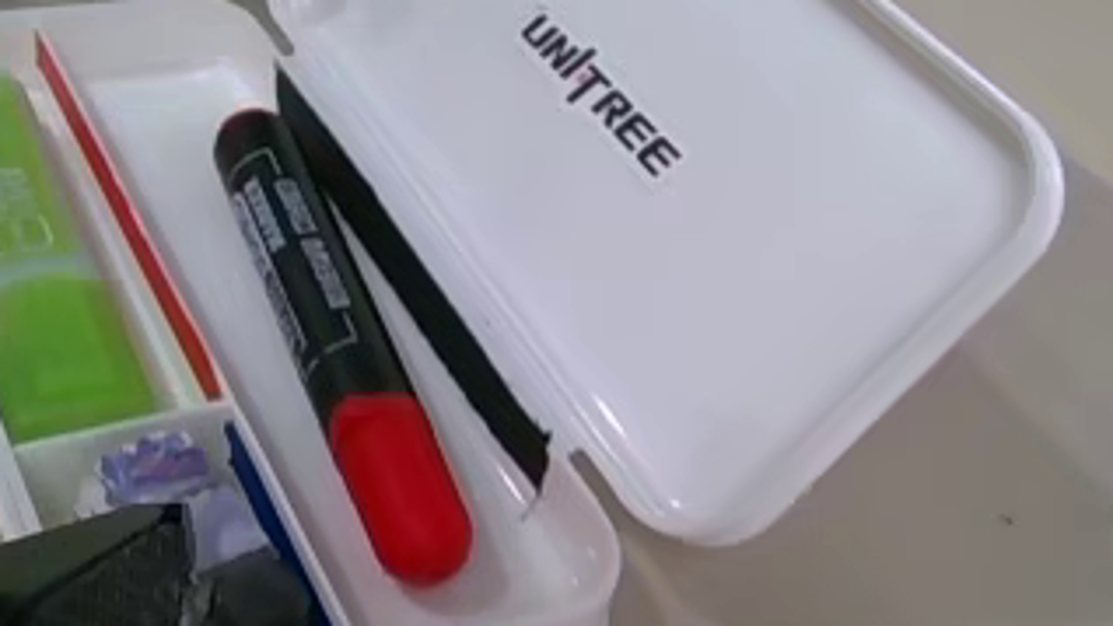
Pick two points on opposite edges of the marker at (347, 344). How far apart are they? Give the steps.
Actual size ≈ 1.7 cm
Endpoints: (300, 365), (383, 329)
Apparent size = √((383 − 300)² + (365 − 329)²) = 90 px
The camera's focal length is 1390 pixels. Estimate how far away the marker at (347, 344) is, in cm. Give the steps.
Depth = focal length × actual size / apparent size = 1390 × 1.7 / 90 = 26.3 cm
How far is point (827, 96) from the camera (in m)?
0.236
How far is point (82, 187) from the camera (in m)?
0.300
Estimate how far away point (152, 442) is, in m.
0.236
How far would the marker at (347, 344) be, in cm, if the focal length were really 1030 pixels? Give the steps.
Depth = focal length × actual size / apparent size = 1030 × 1.7 / 90 = 19.5 cm
